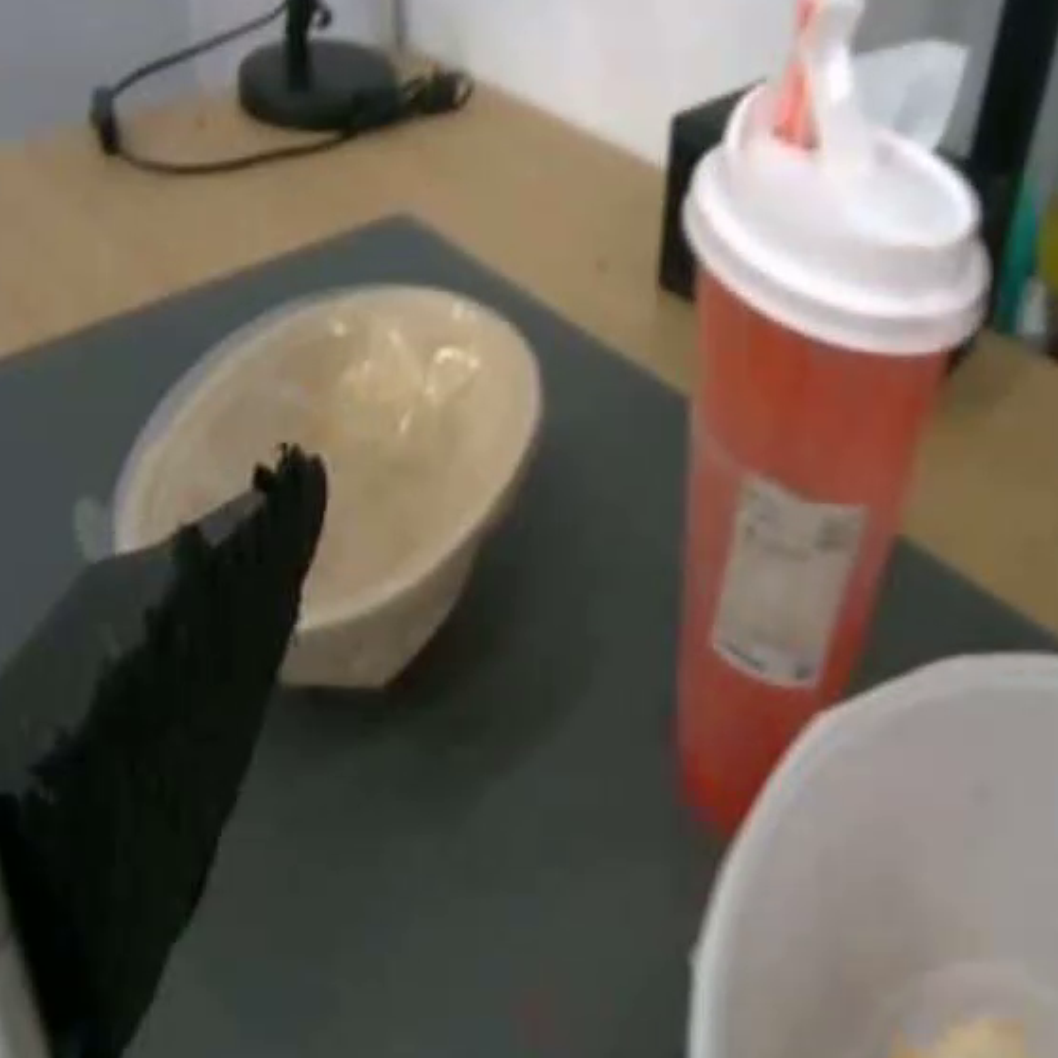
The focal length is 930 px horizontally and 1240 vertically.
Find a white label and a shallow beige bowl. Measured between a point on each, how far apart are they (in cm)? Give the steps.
White label: pixel (792, 561), depth ≈ 28.4 cm
Shallow beige bowl: pixel (405, 387), depth ≈ 48.4 cm
Offset across the image ≈ 17.7 cm
Depth offset = 48.4 − 28.4 = 20.0 cm
Total distance = √(offset across the image² + depth offset²) = √(17.7² + 20.0²) = 26.7 cm
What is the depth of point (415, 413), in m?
0.484
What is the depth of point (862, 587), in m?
0.298
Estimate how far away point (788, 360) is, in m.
0.256
